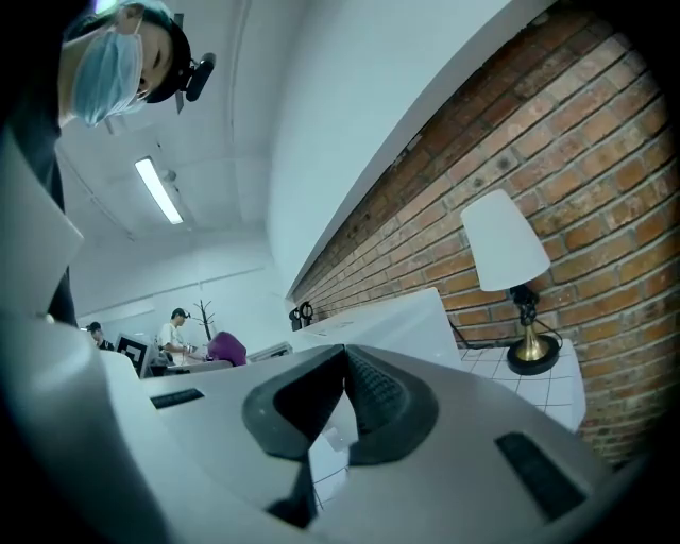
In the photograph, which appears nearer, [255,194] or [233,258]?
[255,194]

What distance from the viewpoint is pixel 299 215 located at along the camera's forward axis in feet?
3.759

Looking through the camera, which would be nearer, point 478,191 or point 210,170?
point 478,191

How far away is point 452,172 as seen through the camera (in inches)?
14.84

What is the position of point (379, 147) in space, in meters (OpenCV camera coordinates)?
(0.115, -0.364, 0.414)

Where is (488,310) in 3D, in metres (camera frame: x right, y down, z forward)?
(0.429, 0.128, 0.367)

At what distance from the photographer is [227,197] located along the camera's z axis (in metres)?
2.062

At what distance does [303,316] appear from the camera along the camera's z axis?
4.931 ft

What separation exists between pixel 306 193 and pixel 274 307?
2330mm

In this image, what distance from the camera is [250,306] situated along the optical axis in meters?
2.534

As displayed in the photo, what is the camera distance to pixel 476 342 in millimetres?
402

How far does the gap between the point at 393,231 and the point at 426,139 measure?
0.355 metres

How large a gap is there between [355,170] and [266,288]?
107.58 inches

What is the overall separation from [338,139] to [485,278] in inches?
27.58

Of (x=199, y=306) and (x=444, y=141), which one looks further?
(x=199, y=306)

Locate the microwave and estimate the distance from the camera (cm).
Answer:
[393,325], 24.6 cm

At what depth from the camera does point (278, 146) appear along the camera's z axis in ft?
4.212

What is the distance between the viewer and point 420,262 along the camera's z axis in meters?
0.555
